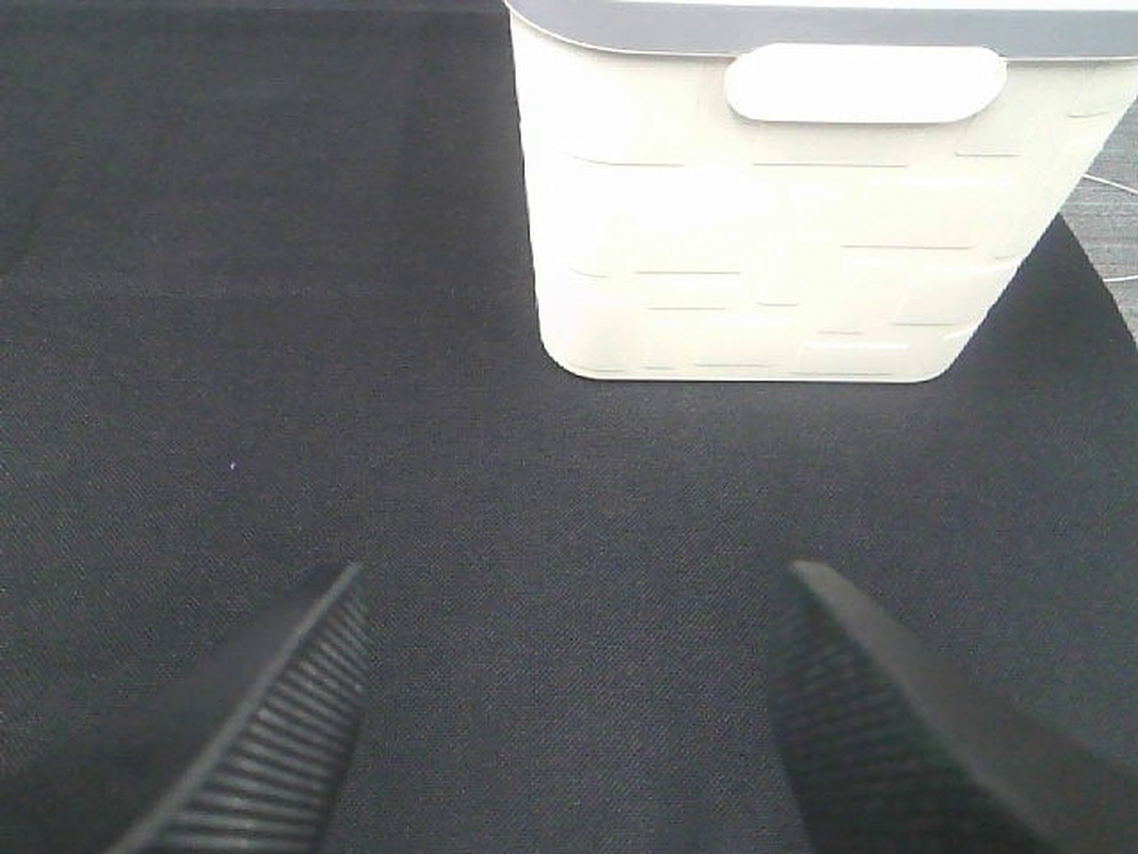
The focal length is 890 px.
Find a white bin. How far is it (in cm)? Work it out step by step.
Pixel: (783, 232)
Edges: (527, 191), (1071, 191)
Size in the image = 1071 - 527 = 544 px
Real size ≈ 21.3 cm
Depth = focal length × real size / size in the image = 890 × 21.3 / 544 = 34.8 cm
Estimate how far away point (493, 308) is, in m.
0.48
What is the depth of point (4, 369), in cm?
44.8
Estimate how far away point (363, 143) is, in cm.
56.4
